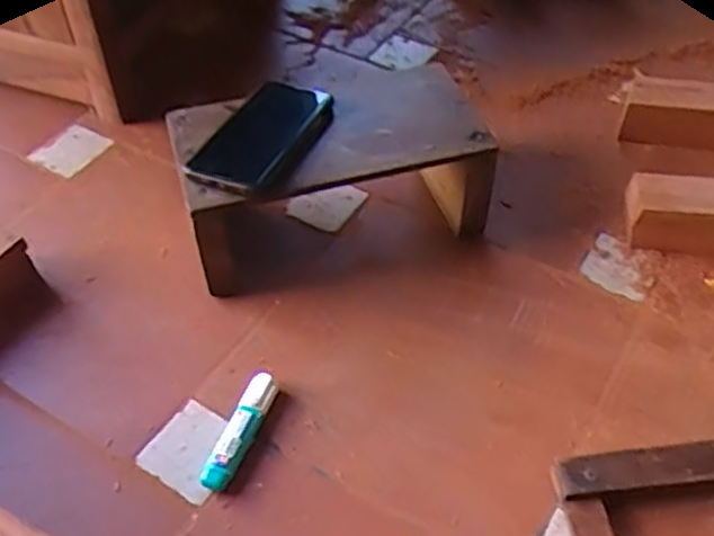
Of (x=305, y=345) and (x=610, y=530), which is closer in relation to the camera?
(x=610, y=530)

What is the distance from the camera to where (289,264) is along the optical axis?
75.4 centimetres

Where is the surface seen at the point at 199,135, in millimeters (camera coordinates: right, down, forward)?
(-147, -124, 708)

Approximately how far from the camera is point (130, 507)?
0.573 m

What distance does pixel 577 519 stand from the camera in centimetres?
55.7

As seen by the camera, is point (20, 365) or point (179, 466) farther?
point (20, 365)

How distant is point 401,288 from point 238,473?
9.29 inches

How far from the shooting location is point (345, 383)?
2.124ft

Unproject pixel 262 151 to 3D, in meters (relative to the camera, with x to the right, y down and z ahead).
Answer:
(-0.085, -0.106, 0.685)

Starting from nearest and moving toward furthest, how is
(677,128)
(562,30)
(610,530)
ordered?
(610,530), (677,128), (562,30)

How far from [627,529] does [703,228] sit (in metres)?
0.324

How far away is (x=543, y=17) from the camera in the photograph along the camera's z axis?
3.558 feet

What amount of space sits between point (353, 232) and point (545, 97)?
0.343 meters

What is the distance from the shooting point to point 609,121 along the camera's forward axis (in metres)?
0.910

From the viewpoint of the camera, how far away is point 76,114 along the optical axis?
975 millimetres

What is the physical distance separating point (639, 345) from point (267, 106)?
0.408 meters

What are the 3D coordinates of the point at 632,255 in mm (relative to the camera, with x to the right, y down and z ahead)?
(277, -13, 758)

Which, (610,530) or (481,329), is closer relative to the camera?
(610,530)

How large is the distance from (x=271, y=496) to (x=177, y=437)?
0.093m

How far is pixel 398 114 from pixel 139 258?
0.295m

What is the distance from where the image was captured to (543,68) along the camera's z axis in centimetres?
99.0

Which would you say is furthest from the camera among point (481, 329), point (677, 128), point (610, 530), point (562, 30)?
point (562, 30)

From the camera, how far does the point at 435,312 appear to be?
698mm
